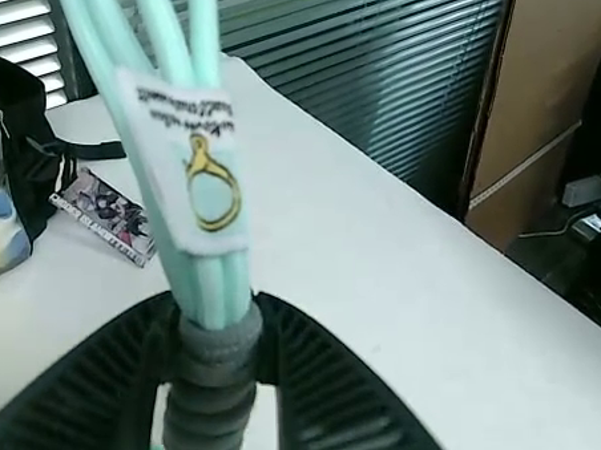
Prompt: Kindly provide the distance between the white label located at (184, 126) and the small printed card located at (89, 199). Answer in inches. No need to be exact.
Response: 17 inches.

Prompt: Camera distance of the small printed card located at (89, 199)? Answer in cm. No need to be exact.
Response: 52 centimeters.

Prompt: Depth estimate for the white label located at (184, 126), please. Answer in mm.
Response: 109 millimeters.

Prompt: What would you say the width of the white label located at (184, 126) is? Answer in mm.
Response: 17 millimeters.

